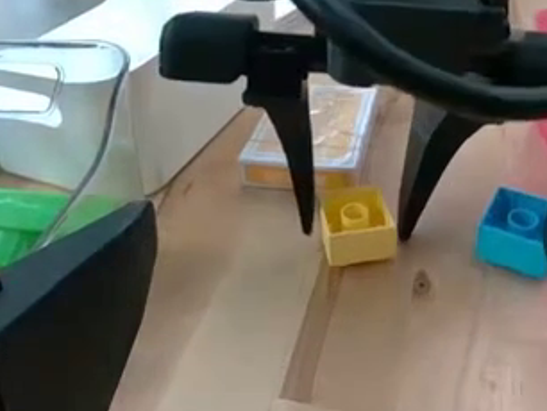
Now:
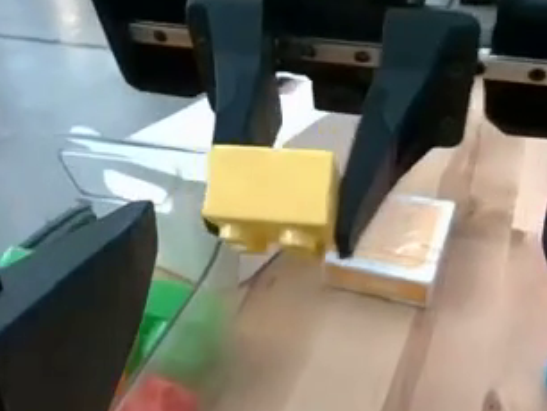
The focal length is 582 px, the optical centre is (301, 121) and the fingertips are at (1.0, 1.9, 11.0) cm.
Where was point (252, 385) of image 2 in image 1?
[172, 295]
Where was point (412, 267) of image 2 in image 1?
[334, 156]
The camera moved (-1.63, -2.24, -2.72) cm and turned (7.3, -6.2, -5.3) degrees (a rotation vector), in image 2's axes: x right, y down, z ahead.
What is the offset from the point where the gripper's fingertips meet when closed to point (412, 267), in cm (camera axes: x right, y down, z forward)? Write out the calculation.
Same point in image 1: (334, 156)
Lens distortion: small
With the camera's turn undone = (334, 156) rotated by (-7.3, 6.2, 5.3) degrees = (392, 238)
Parallax in y = 238 - 267 = -29 px
Pixels from centre = 238 - 121 = 117 px
Depth = (focal length · move down - pixels from centre · move ahead) / parallax = (582 · (-2.24) - 117 · (-2.72)) / (-29) = (-1303.68 - (-318.24)) / (-29) = -985.44 / (-29) = 34.0 cm
Right of the camera = (x - centre x) · depth / focal length = (412 - 301) · 34.0 / 582 = 6.5 cm
Down from the camera = (y - centre y) · depth / focal length = (267 - 121) · 34.0 / 582 = 8.5 cm
Offset = (right, down, depth) - fingertips = (6.5, 8.5, 34.0) - (1.0, 1.9, 11.0) = (5.5, 6.6, 23.0) cm
Would the fingertips close on that exact spot? no
